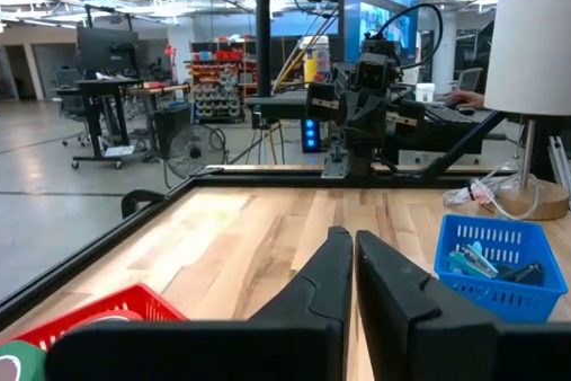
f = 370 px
- In the left-right direction, how far is the green tape roll at x=12, y=360 from the fingers?
- 0.232 meters left.
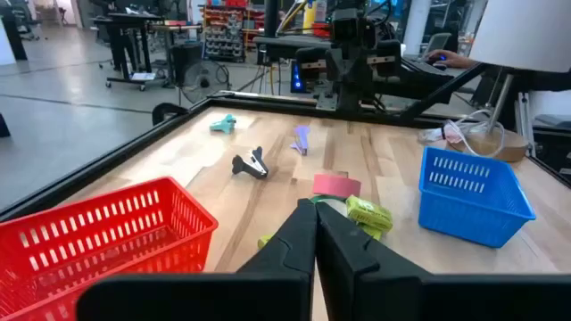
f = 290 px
- In the left-right direction, how far is the pink tape roll from the fingers?
- 0.049 meters right.
